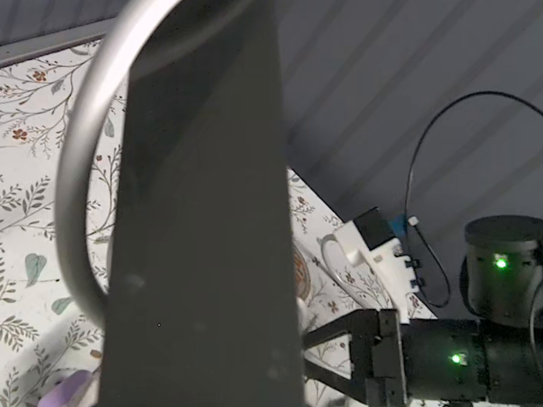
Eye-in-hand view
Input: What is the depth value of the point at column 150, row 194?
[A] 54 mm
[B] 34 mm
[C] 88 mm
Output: [C]
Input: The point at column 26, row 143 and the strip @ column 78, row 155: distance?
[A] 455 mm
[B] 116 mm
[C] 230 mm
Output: [A]
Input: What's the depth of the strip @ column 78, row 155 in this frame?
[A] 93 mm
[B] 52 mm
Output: [A]
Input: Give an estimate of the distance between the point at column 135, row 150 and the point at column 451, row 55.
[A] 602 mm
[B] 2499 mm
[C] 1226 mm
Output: [A]
